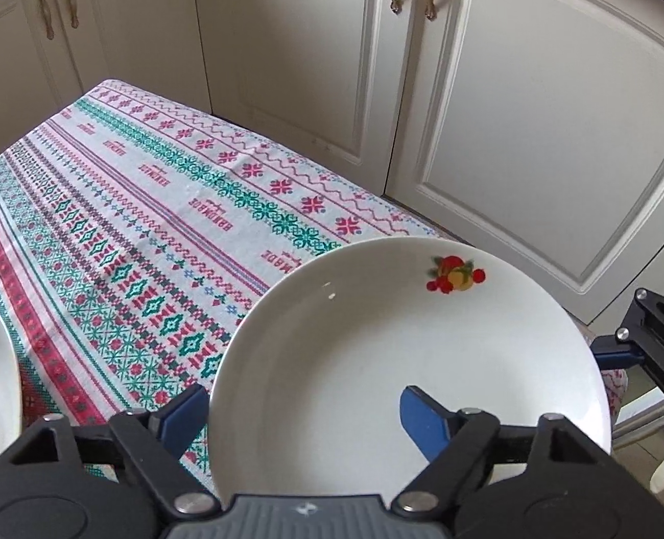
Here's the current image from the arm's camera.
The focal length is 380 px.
Query: Quick one: depth of the spot at pixel x=246, y=305 (centimeters)? Return JSON.
Result: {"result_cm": 20.1}
Query: Tell me the distance between the spot at pixel x=245, y=436 and the spot at pixel x=246, y=305. Give it in centimeters. Return JSON.
Result: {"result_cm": 7.8}
Query: Between the spot at pixel x=303, y=161 and the spot at pixel x=482, y=307, which is nearer the lens? Return JSON.
Result: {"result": "spot at pixel x=482, y=307"}
